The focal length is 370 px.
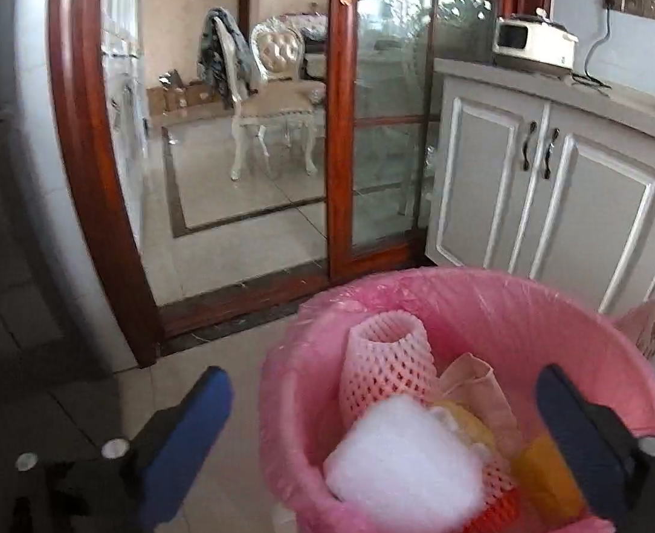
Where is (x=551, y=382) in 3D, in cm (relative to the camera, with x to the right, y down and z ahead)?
(6.3, 3.4, 8.9)

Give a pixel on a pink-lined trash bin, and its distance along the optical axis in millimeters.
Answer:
(507, 302), 272 millimeters

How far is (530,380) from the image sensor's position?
27.0 centimetres

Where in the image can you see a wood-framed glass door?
(350, 109)

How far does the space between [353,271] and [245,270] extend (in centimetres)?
44.2

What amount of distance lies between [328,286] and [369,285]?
112.6 centimetres

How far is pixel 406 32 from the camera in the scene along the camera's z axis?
1.024m

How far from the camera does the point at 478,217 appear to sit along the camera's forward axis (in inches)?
39.90

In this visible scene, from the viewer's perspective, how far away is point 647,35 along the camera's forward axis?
0.686m

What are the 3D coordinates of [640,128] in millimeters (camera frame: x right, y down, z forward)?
(572, -265, 476)

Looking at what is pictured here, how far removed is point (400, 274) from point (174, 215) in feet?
6.287

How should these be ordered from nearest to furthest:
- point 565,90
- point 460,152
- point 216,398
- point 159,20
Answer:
point 216,398
point 565,90
point 460,152
point 159,20

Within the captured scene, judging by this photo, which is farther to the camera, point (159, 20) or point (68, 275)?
point (159, 20)

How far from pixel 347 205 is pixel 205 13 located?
4715 mm

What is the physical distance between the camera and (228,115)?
399.9 cm

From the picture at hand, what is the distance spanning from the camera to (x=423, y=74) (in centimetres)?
113.3

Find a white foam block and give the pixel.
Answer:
[407,479]

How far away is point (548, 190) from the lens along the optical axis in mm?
753

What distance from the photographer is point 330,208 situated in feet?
3.981

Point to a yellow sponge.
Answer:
(546, 476)

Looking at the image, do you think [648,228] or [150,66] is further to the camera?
[150,66]
